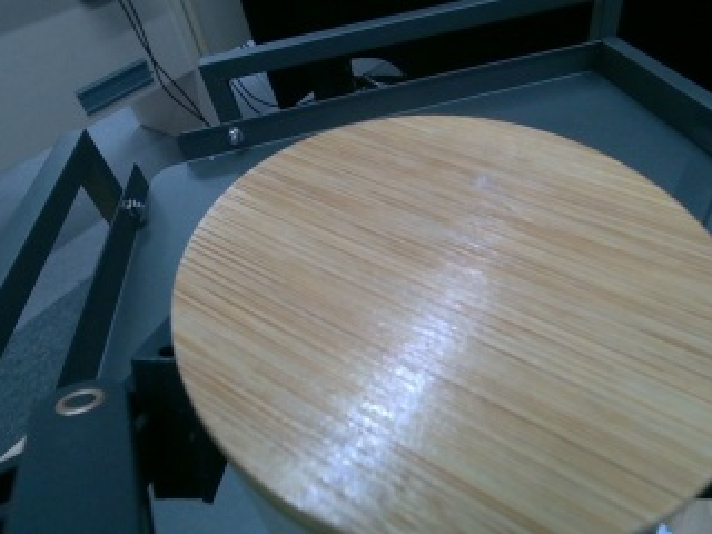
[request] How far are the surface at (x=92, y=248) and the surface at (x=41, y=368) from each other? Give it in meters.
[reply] 0.43
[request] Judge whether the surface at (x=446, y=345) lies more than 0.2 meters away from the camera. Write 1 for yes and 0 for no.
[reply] 0
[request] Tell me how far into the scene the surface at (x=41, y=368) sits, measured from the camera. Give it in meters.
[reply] 1.20
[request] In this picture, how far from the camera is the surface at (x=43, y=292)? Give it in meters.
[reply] 1.40
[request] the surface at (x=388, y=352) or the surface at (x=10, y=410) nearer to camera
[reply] surface at (x=388, y=352)
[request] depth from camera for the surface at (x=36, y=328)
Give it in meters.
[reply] 1.30
